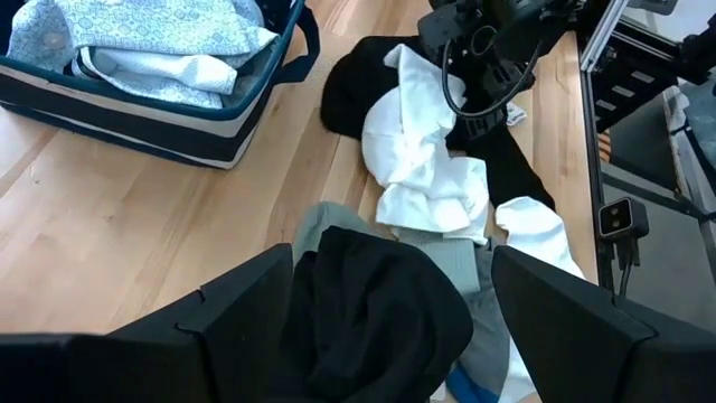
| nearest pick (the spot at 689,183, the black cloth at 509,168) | black cloth at 509,168 |
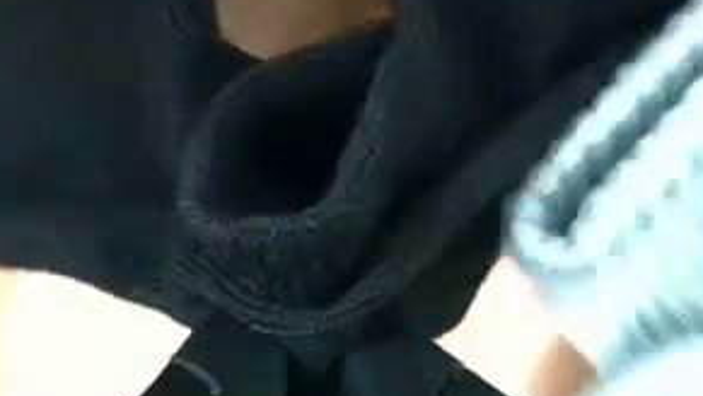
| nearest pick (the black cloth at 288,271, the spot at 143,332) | black cloth at 288,271 |
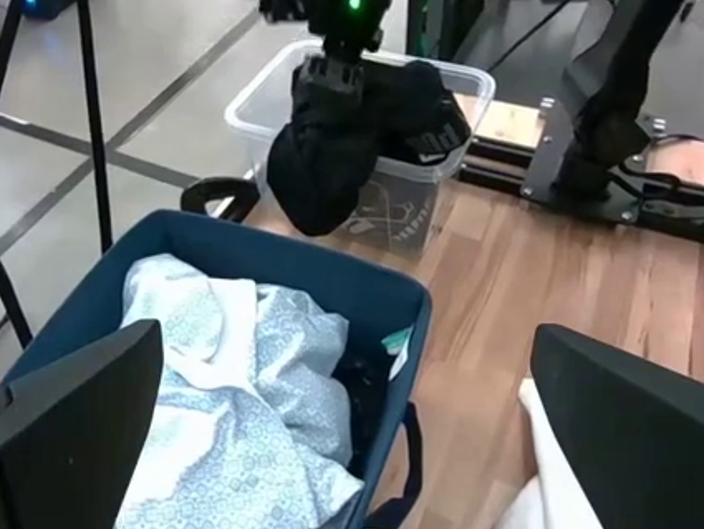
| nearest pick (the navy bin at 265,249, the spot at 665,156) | navy bin at 265,249 |
